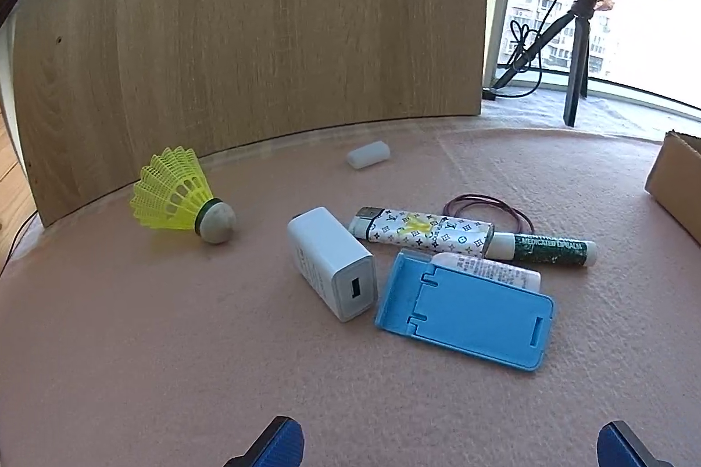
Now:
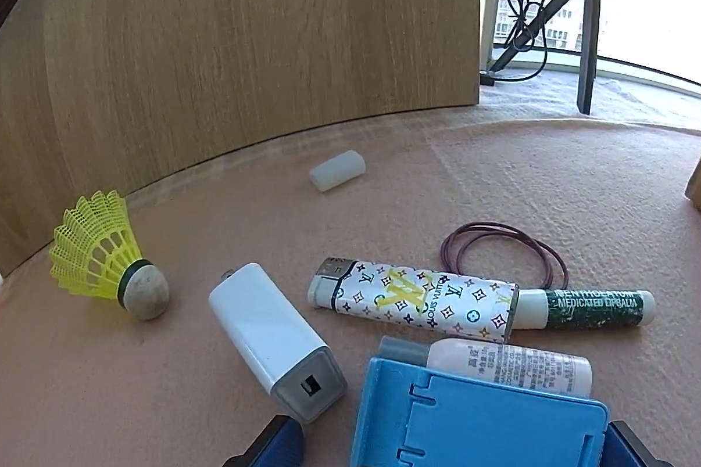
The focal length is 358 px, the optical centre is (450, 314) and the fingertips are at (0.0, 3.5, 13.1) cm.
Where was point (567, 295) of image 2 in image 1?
[529, 237]
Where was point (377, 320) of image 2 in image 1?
[398, 245]
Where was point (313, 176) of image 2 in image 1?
[349, 157]
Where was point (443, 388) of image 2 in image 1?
[443, 276]
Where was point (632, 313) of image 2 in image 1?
[578, 254]
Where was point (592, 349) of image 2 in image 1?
[548, 277]
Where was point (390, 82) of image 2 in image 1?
[410, 93]
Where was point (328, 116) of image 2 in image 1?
[359, 116]
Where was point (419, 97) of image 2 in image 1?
[432, 107]
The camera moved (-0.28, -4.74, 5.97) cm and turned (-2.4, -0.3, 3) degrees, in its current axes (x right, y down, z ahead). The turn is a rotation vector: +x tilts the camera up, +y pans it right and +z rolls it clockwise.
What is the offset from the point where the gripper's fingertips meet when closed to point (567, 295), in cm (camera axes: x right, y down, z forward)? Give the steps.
In image 1: (529, 237)
Lens distortion: small
With the camera's turn undone = (529, 237) rotated by (2.4, 0.3, -3) degrees = (527, 217)
Parallax in y = 217 - 295 = -78 px
Pixels from centre = 217 - 314 = -97 px
Depth = (focal length * move down - pixels from centre * move ahead) / parallax = (358 * (-4.74) - (-97) * 5.97) / (-78) = (-1696.92 - (-579.09)) / (-78) = -1117.83 / (-78) = 14.3 cm
Right of the camera: about 4.9 cm
Down from the camera: about -0.8 cm
From the fingertips = (right, down, depth) - fingertips = (4.9, -0.8, 14.3) - (0.0, 3.5, 13.1) = (4.9, -4.3, 1.2) cm
Between the fingers? no
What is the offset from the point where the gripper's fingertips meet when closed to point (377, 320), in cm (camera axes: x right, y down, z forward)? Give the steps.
In image 1: (398, 245)
Lens distortion: small
With the camera's turn undone = (398, 245) rotated by (2.4, 0.3, -3) degrees = (395, 232)
Parallax in y = 232 - 320 = -88 px
Pixels from centre = 232 - 314 = -82 px
Depth = (focal length * move down - pixels from centre * move ahead) / parallax = (358 * (-4.74) - (-82) * 5.97) / (-88) = (-1696.92 - (-489.54)) / (-88) = -1207.38 / (-88) = 13.7 cm
Right of the camera = (x - centre x) * depth / focal length = (377 - 450) * 13.7 / 358 = -2.8 cm
Down from the camera = (y - centre y) * depth / focal length = (320 - 314) * 13.7 / 358 = 0.2 cm
From the fingertips = (right, down, depth) - fingertips = (-2.8, 0.2, 13.7) - (0.0, 3.5, 13.1) = (-2.8, -3.3, 0.6) cm
Between the fingers? no
